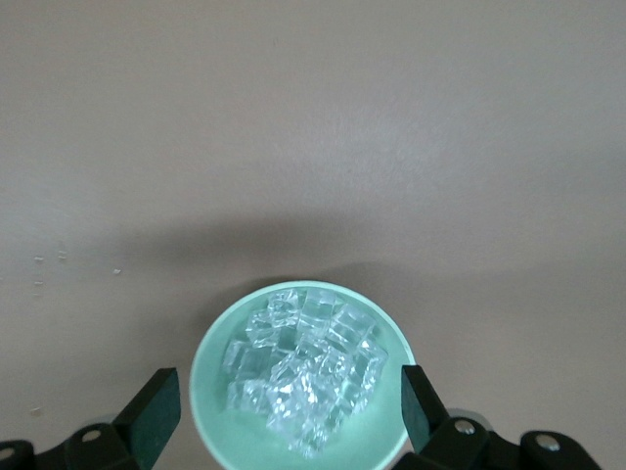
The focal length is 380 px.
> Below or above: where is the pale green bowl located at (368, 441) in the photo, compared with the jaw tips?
The pale green bowl located at (368, 441) appears below the jaw tips in the photo.
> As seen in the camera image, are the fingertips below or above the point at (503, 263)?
In the camera image, the fingertips are below the point at (503, 263).
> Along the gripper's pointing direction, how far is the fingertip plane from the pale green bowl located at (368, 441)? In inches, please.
Something like 2.6 inches.
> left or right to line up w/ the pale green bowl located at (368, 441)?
Going by the photo, right.
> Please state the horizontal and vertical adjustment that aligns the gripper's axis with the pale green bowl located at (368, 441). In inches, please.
The gripper should go 1.8 inches right and 3.1 inches down.
